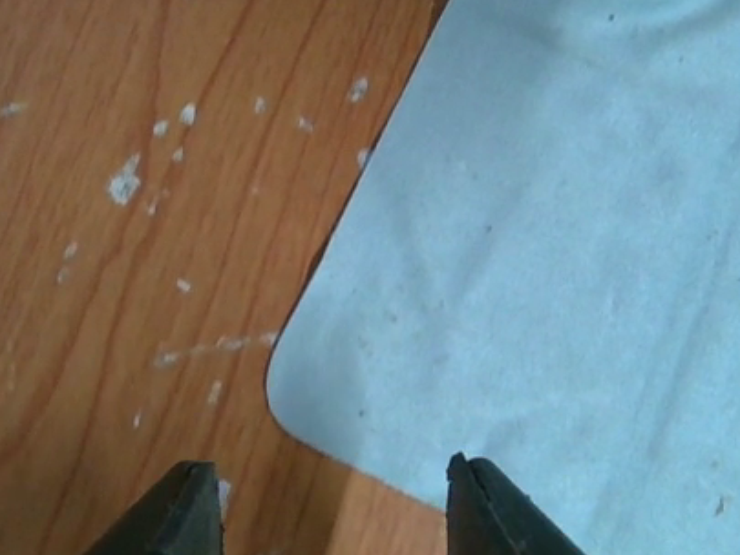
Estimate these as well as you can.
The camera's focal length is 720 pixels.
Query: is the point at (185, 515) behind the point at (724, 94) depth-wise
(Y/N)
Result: N
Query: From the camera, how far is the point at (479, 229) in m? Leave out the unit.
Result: 0.131
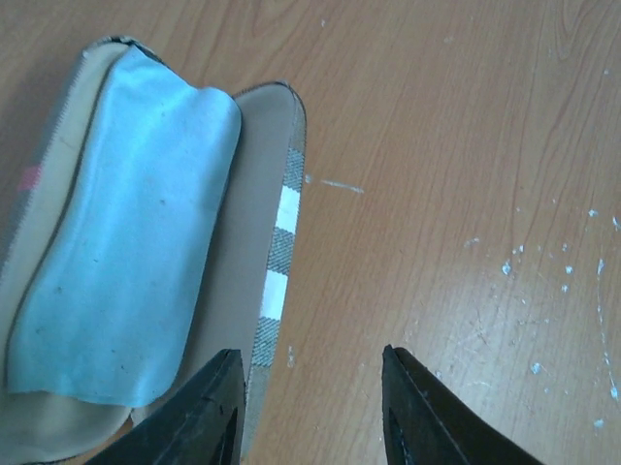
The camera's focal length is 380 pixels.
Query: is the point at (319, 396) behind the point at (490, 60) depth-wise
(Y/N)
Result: N
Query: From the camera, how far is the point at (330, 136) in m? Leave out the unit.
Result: 0.212
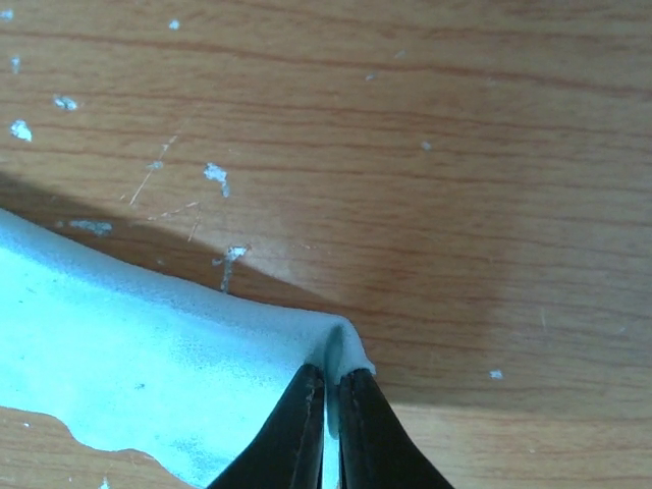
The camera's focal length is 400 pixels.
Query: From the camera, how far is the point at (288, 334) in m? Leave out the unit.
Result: 0.089
